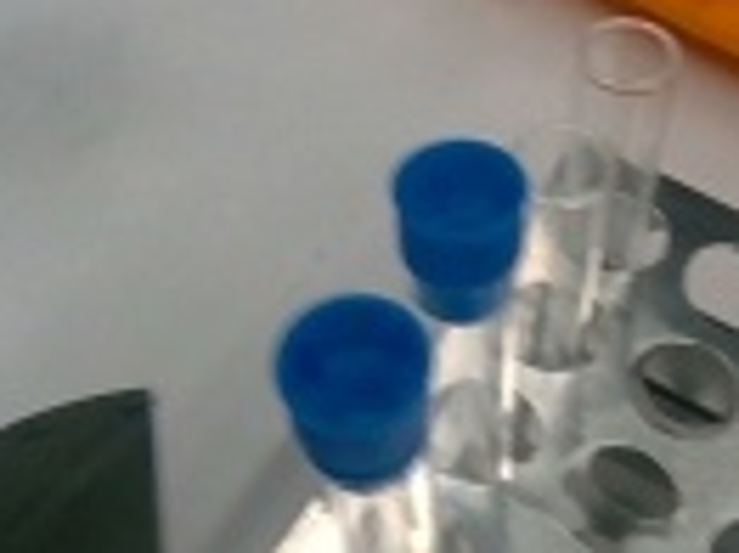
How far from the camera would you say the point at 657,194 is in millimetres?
213

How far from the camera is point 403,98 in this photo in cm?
32.6

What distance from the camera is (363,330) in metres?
0.129

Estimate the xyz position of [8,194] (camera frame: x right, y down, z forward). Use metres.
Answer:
(-0.082, -0.018, 0.300)

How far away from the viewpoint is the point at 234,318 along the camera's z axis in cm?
28.2

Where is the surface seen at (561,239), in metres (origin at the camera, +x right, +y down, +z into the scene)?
(0.032, -0.006, 0.200)

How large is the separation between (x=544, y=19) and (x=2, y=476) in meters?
0.285

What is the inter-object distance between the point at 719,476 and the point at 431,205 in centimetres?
6.9

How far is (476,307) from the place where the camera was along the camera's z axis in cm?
15.4

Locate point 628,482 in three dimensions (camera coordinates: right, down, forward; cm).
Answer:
(3.9, 3.1, 17.8)

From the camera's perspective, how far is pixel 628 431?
0.184m

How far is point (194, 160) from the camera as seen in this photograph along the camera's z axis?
309mm

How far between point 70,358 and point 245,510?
53 mm

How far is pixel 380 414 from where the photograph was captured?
0.406 feet

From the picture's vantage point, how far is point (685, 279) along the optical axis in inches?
7.98
